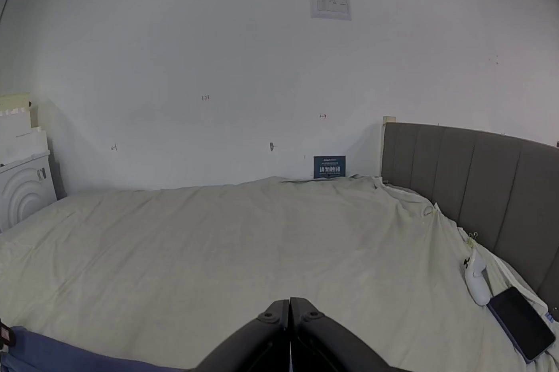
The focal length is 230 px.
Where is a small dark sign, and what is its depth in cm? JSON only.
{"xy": [326, 165], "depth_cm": 121.0}
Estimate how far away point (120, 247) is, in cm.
51.6
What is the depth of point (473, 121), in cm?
116.2
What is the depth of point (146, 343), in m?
0.269
